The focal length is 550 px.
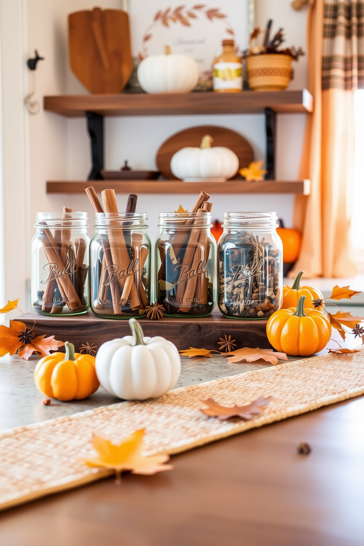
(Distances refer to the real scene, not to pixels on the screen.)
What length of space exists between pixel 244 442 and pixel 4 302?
6.48 ft

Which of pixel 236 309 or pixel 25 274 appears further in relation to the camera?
pixel 25 274

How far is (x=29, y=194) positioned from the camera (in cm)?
251

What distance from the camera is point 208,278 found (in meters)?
1.02

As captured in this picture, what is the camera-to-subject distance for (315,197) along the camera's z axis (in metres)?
2.60

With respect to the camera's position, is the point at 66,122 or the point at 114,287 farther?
the point at 66,122

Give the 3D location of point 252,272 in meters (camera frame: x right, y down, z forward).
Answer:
(0.12, 0.00, 0.99)

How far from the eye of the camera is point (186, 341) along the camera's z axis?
3.29 ft

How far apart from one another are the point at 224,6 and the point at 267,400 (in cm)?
243

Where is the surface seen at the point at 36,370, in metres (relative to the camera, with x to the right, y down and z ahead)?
(-0.20, 0.13, 0.77)

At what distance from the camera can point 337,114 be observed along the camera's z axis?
2.57 m

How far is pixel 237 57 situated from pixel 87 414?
216cm

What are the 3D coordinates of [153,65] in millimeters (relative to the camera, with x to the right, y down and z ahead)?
(-128, -929, 2490)

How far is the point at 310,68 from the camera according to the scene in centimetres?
262

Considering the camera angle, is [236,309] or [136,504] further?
[236,309]

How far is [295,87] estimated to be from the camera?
272 centimetres

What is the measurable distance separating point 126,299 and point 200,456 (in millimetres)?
448

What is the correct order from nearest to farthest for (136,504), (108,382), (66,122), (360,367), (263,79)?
(136,504)
(108,382)
(360,367)
(263,79)
(66,122)

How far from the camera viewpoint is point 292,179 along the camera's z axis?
2.77 m

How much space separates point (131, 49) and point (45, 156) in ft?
2.29

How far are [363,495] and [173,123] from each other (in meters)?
2.53

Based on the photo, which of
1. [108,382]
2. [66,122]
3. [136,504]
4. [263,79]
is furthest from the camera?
[66,122]

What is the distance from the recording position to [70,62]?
271 centimetres
